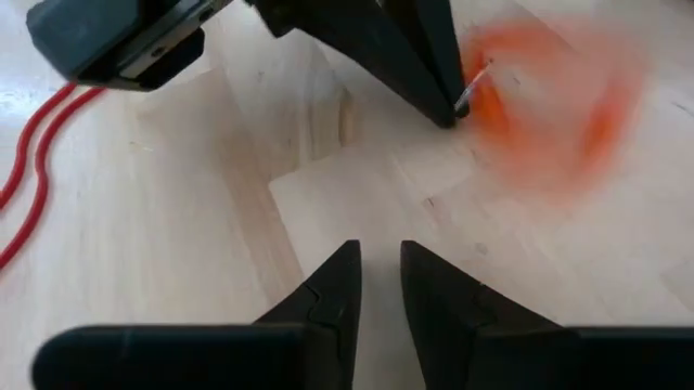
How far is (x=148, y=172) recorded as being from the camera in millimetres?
141

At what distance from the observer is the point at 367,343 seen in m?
0.098

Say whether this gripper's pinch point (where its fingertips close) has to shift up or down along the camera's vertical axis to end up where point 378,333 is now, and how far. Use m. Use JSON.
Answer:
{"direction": "down", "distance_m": 0.019}

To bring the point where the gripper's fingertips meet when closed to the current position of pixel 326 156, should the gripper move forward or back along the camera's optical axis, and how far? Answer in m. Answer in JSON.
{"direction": "forward", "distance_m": 0.021}

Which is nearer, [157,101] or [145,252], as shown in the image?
[145,252]

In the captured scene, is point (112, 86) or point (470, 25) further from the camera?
point (470, 25)

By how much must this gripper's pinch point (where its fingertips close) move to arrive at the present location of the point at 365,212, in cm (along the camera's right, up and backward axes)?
(-0.5, 1.4, -0.8)

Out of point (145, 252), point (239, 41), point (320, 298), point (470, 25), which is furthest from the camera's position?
point (239, 41)

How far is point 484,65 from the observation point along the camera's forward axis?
0.457ft

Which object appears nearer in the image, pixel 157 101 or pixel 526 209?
pixel 526 209

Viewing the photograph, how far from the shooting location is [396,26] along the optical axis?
0.102 meters

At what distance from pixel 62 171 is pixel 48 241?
33 mm

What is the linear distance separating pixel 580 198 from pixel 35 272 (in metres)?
0.190

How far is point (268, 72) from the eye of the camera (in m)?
0.158

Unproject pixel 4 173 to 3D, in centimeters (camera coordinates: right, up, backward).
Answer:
(-15.3, 1.1, -15.4)

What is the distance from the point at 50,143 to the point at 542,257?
206 millimetres

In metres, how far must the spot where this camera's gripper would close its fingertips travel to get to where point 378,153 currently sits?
0.040

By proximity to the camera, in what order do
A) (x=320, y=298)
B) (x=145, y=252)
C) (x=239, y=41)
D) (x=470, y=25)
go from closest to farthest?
(x=320, y=298) < (x=145, y=252) < (x=470, y=25) < (x=239, y=41)

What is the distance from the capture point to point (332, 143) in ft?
0.437

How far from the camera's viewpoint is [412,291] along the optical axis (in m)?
0.089

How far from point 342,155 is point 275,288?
0.053 metres

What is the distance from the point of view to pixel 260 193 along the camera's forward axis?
0.128 metres

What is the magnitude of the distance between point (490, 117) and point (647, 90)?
55 millimetres

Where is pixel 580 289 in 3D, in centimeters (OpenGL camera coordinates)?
(6.4, -2.5, -9.6)

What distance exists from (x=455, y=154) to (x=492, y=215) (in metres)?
0.025

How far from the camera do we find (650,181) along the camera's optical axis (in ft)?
0.351

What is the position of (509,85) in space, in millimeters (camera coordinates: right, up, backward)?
(61, 43, -133)
